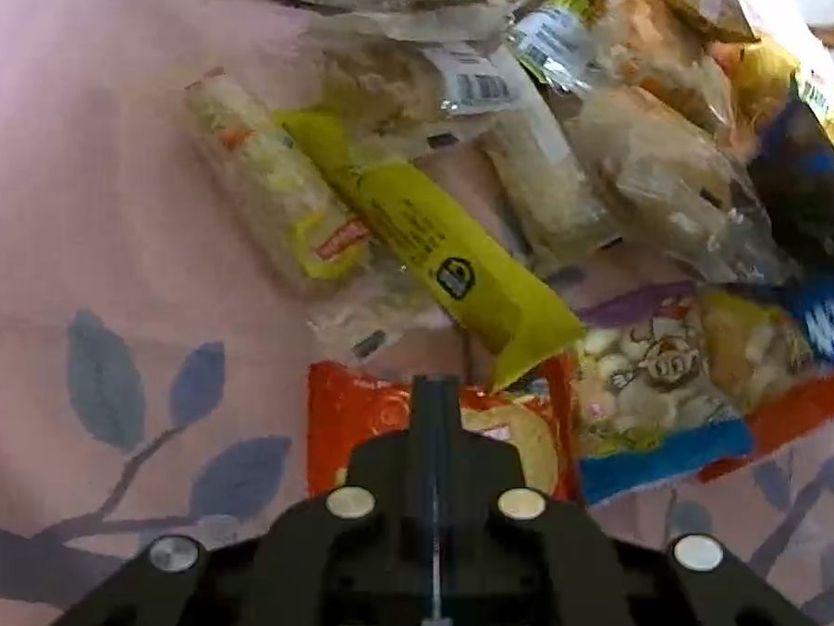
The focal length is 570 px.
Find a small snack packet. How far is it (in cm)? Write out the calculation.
Location: (310, 237)
Endpoints: (236, 206), (303, 154)
Size in the image = √((303 - 236)² + (206 - 154)²) = 85 px
True size ≈ 2.8 cm
Depth = focal length · true size / size in the image = 570 · 2.8 / 85 = 18.8 cm
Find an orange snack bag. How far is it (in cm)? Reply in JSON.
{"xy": [350, 408], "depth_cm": 14.9}
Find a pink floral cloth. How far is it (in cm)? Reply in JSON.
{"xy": [17, 349], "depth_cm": 15.0}
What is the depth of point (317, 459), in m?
0.15
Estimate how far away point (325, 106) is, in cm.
19.5
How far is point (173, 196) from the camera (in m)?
0.19
